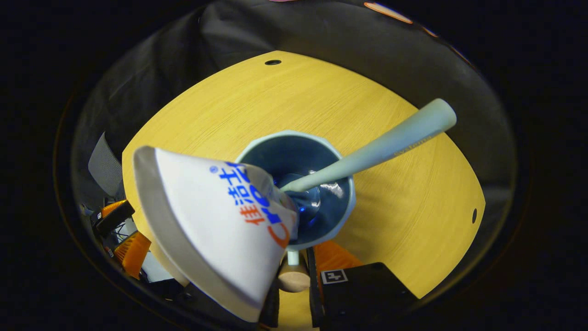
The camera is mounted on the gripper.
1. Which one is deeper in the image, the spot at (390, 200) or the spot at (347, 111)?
The spot at (347, 111).
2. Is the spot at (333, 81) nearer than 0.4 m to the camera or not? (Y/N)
Y.
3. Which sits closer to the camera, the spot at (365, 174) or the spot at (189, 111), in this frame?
The spot at (365, 174).
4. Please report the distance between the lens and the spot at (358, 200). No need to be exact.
About 0.18 m.
